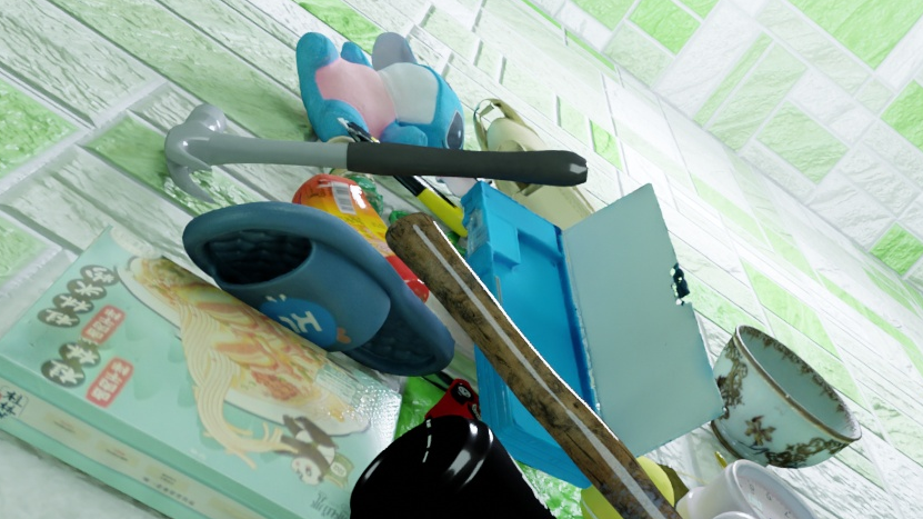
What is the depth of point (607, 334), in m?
0.651
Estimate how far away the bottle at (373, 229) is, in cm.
77.4
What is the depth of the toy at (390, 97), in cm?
100.1
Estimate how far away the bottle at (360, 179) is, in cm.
87.9
